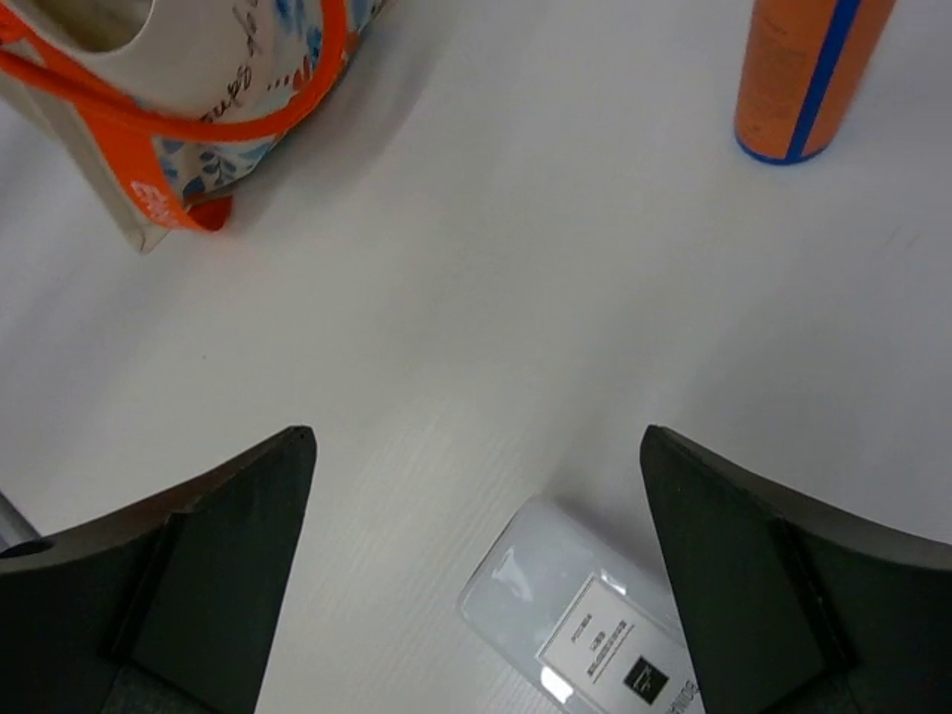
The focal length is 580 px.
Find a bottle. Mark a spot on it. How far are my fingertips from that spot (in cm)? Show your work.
Where the fingertips would meet: at (475, 439), depth ≈ 14.9 cm
Bottle: at (811, 48), depth ≈ 24.4 cm
Ahead = object depth - fingertip depth = 24.4 - 14.9 = 9.5 cm
Right of the fingertips ≈ 14.1 cm
Down from the fingertips ≈ -15.3 cm
Distance = √(ahead² + right² + down²) = √(9.5² + 14.1² + (-15.3)²) = 22.9 cm
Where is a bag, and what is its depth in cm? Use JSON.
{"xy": [167, 95], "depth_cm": 28.5}
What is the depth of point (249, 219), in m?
0.446
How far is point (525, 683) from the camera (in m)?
0.316
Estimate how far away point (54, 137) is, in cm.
38.1
